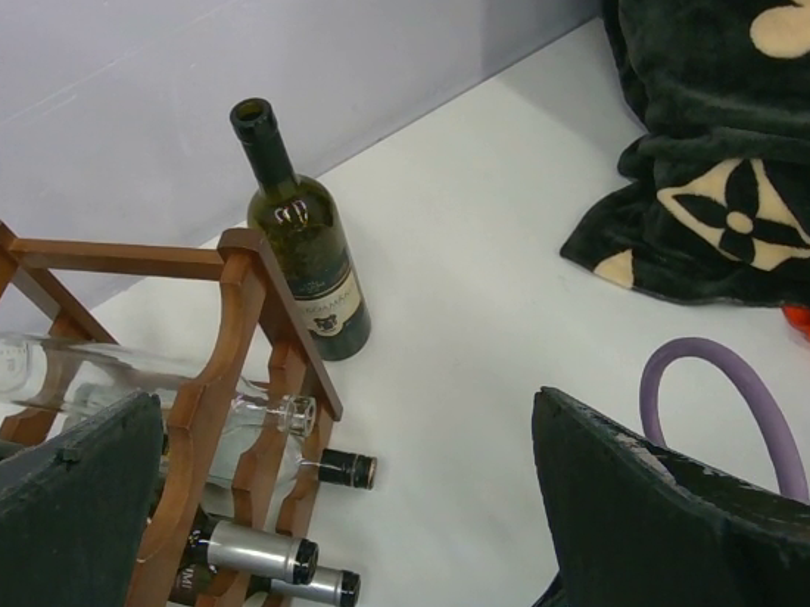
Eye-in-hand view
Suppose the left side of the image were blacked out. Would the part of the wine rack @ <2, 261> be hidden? Yes
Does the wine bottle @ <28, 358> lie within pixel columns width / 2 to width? No
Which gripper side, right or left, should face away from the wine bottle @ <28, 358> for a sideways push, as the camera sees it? Right
